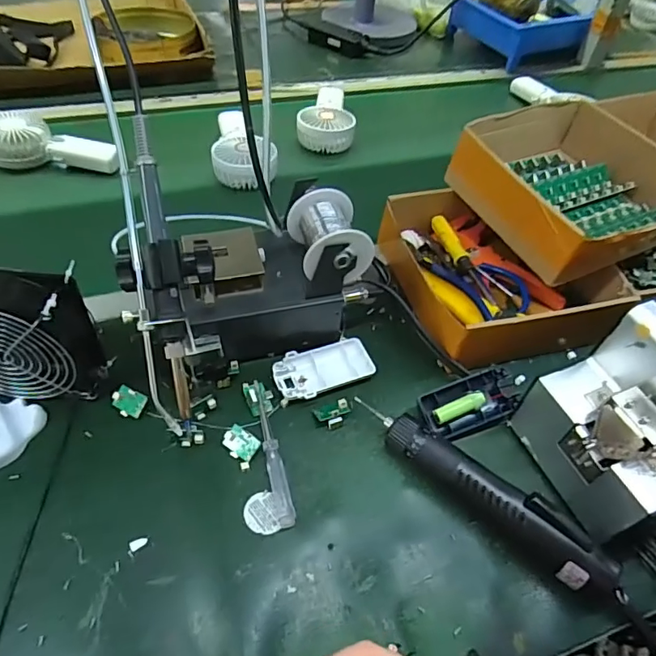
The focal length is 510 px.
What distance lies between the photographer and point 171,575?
37.3cm

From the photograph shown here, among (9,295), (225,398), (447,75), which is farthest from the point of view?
(447,75)

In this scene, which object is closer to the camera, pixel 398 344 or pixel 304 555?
pixel 304 555

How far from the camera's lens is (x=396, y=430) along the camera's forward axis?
0.43m

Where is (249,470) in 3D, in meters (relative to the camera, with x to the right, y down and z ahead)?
(-0.066, 0.120, 0.425)

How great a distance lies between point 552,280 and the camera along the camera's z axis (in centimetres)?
50.2

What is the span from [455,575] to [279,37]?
3.373ft

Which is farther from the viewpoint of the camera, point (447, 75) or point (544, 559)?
point (447, 75)

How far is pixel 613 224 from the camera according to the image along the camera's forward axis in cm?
52.8

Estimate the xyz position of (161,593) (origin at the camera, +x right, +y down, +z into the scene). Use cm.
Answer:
(-12.0, 19.1, 36.4)

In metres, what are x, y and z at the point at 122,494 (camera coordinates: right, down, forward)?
(-0.166, 0.135, 0.410)

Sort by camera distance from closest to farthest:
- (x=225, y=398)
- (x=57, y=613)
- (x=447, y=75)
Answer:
(x=57, y=613) < (x=225, y=398) < (x=447, y=75)

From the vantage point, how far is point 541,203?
1.586 feet

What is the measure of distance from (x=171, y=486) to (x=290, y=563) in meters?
0.12

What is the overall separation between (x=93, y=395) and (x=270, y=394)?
16.0 centimetres

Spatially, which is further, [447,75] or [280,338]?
[447,75]

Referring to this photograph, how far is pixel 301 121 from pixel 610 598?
0.68 meters

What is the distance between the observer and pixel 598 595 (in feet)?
1.23

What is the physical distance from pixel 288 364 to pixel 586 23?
993mm

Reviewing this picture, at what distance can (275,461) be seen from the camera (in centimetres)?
42.4

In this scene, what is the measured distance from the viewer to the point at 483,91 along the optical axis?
0.98m

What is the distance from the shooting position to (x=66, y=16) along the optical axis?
1.00 meters

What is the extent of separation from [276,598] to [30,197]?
607mm
